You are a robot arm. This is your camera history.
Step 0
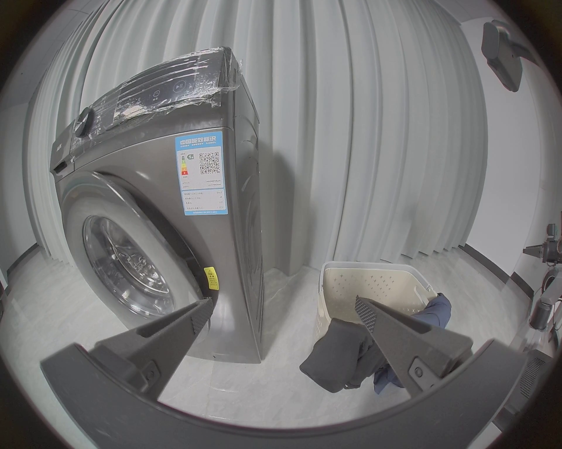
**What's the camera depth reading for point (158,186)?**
17.8 cm

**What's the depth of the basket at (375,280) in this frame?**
49.9 cm

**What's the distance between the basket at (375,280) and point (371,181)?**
48.5 cm

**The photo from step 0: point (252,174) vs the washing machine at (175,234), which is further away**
Point (252,174)

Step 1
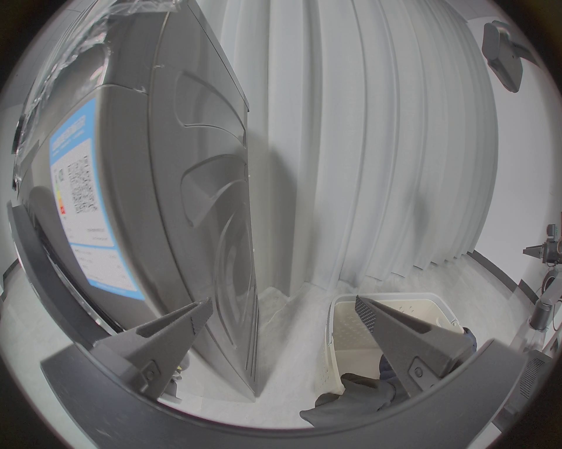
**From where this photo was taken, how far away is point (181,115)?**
8.4 cm

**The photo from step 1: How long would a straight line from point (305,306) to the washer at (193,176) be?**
77.3 cm

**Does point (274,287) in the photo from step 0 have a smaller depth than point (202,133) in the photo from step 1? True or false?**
False

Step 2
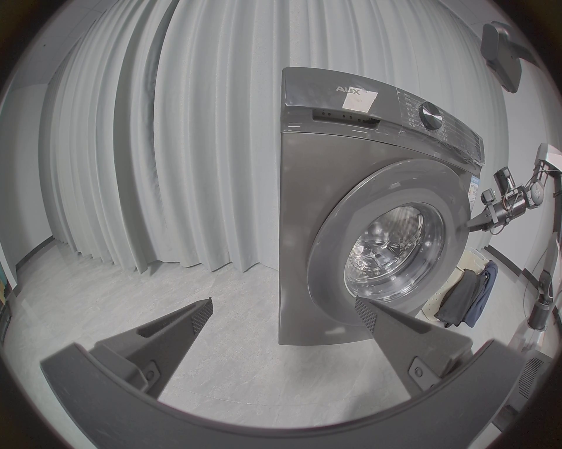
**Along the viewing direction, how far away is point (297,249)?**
31.2 cm

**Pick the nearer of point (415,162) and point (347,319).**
Point (415,162)

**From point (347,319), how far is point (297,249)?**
27.3 cm

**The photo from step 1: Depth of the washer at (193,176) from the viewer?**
11.6 cm

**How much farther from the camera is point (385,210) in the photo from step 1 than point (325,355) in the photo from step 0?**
29.1 cm

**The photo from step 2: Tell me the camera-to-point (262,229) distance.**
87.1 cm

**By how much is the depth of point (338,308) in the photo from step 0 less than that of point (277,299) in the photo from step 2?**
16.0 cm

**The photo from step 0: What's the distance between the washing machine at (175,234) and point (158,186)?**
7.7 cm

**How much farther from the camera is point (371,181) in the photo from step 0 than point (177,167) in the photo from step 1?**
60.3 cm

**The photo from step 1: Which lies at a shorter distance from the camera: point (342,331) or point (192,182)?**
Point (192,182)

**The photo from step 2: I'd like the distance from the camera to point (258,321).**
61.9 cm

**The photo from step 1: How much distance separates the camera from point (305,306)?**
70.6 cm

